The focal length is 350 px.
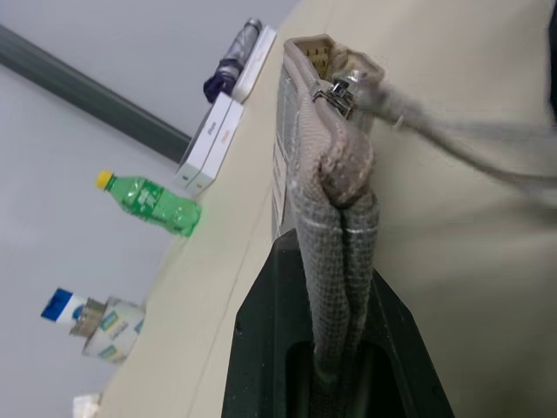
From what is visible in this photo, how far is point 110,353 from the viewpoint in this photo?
0.492 m

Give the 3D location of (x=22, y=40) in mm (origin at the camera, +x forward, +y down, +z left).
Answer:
(798, -402, 600)

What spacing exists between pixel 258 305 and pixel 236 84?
63.4 cm

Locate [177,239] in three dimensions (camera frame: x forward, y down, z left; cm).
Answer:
(57.7, 4.8, 16.7)

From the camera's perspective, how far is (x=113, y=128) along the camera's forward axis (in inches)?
35.21

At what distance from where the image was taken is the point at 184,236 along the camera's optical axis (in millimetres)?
522

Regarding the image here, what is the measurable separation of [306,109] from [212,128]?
20.95 inches

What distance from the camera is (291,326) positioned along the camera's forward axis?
0.061 meters

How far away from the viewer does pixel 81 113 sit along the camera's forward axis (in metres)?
0.864

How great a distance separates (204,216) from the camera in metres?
0.508

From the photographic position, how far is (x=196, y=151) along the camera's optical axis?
1.813 ft

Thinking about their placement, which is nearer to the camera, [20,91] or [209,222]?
[209,222]

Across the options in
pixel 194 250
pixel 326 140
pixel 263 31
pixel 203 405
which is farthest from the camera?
pixel 263 31

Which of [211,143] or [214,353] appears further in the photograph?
[211,143]

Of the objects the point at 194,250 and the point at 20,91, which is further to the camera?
the point at 20,91

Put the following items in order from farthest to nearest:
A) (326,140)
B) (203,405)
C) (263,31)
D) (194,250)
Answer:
(263,31)
(194,250)
(203,405)
(326,140)

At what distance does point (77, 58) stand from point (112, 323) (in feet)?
2.355

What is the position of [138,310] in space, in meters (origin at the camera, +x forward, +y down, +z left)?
(0.527, 0.154, 0.214)

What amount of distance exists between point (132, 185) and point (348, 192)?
0.486m

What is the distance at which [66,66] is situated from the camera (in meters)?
0.833

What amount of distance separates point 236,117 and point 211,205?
0.618ft

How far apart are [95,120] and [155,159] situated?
17.5 centimetres

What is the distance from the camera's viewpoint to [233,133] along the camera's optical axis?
1.939 ft
